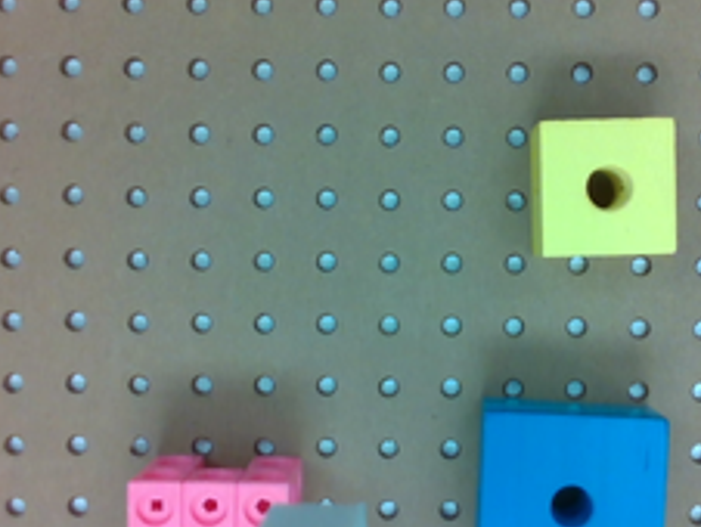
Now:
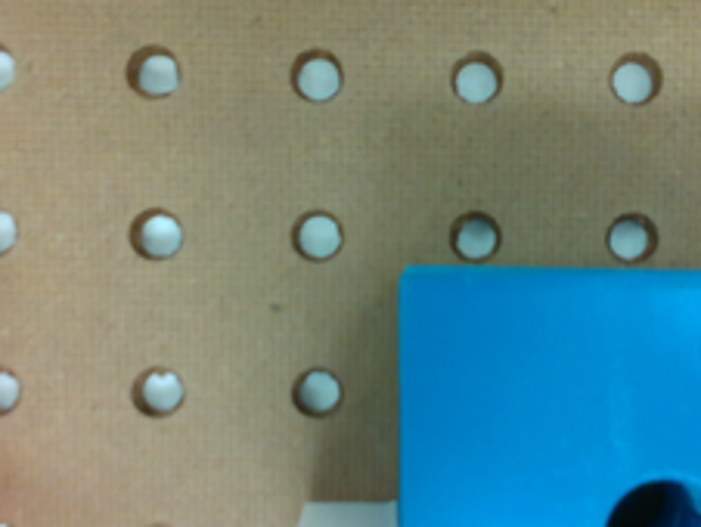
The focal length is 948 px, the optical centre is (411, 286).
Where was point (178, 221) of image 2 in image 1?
[396, 381]
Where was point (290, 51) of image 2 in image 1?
[441, 316]
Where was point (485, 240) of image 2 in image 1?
[517, 388]
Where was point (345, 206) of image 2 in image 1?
[461, 376]
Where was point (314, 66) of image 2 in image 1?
[449, 320]
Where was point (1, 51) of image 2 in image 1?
[329, 315]
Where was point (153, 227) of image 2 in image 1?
[386, 384]
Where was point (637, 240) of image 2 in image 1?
[578, 388]
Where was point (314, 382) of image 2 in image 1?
[448, 444]
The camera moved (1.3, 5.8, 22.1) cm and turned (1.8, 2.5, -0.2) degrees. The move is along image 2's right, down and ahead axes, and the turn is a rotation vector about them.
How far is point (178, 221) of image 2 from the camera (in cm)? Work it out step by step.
Same point in image 1: (396, 381)
Lens distortion: small
With the camera's turn undone = (396, 381) rotated by (-1.8, -2.5, 0.2) degrees = (354, 411)
Disparity in y = 411 - 221 = 190 px
Pixels from centre = 411 - 286 = 125 px
Depth = (focal length · move down - pixels from centre · move ahead) / disparity = (948 · 5.8 - 125 · 22.1) / 190 = (5498.4 - 2762.5) / 190 = 2735.9 / 190 = 14.4 cm
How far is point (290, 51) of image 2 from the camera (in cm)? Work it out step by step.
Same point in image 1: (441, 316)
Lens distortion: small
With the camera's turn undone = (441, 316) rotated by (-1.8, -2.5, 0.2) degrees = (399, 346)
Disparity in y = 346 - 51 = 295 px
Pixels from centre = 346 - 286 = 60 px
Depth = (focal length · move down - pixels from centre · move ahead) / disparity = (948 · 5.8 - 60 · 22.1) / 295 = (5498.4 - 1326) / 295 = 4172.4 / 295 = 14.1 cm
